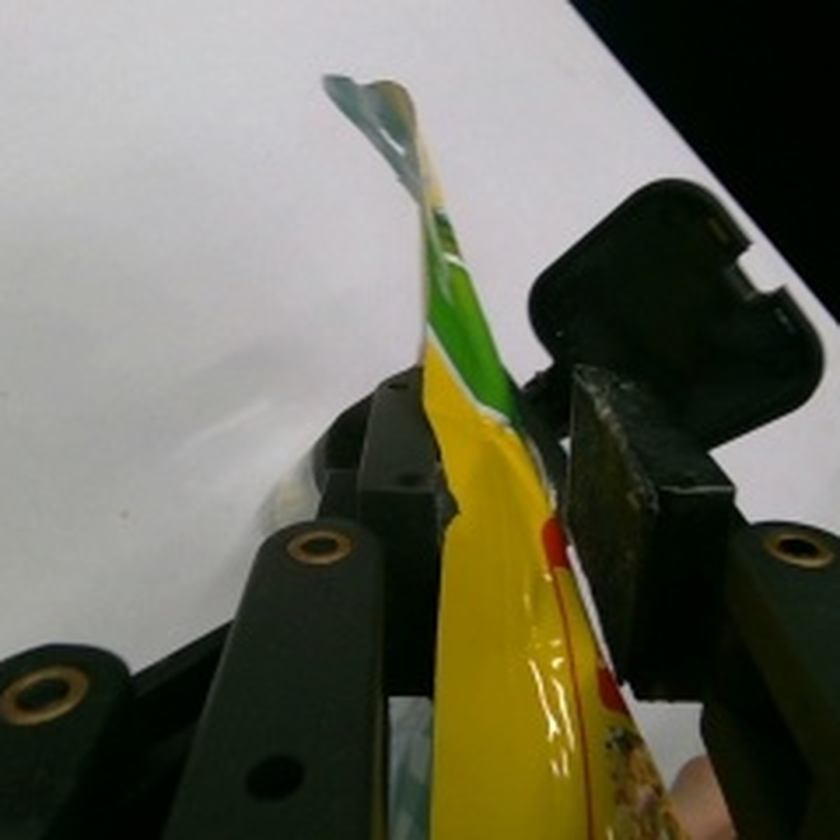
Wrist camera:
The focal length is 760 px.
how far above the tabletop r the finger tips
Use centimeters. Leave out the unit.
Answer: 18.6
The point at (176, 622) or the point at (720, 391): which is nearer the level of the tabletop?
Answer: point at (176, 622)
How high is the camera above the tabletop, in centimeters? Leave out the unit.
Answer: 27.7
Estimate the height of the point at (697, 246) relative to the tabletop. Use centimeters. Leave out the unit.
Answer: 15.0
